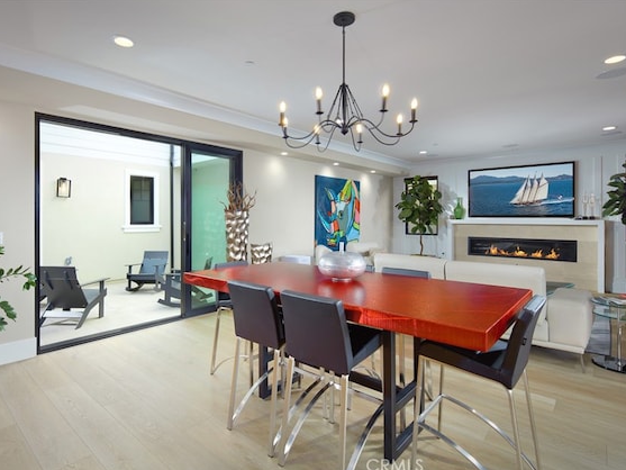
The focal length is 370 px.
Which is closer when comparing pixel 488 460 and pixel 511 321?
pixel 511 321

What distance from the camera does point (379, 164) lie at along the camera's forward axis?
296 inches

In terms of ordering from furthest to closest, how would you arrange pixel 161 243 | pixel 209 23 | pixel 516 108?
pixel 161 243 > pixel 516 108 > pixel 209 23

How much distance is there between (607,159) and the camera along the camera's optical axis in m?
6.67

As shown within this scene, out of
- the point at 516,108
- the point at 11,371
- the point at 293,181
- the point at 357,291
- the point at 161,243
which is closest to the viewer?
the point at 357,291

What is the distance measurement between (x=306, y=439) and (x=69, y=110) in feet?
11.3

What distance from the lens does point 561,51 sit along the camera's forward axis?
3009mm

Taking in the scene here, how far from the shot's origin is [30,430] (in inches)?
85.1

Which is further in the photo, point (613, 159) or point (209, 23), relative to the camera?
point (613, 159)

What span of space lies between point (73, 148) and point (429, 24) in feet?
20.4

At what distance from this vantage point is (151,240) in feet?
24.0

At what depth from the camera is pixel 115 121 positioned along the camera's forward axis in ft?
12.2

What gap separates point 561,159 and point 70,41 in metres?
7.80

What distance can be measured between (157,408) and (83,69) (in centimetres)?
281

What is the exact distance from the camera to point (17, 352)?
10.5ft

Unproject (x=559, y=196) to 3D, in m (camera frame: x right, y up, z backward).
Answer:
(4.58, 0.72, -7.14)

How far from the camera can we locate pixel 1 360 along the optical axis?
10.2 feet

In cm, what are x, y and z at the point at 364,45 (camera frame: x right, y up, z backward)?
(39, 143, -281)

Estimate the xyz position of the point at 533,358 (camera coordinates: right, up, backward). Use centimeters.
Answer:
(205, -115, -356)

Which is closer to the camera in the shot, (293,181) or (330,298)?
(330,298)

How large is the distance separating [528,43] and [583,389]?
8.64 feet

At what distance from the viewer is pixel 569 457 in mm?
2065

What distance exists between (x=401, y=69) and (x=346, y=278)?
2.01 metres
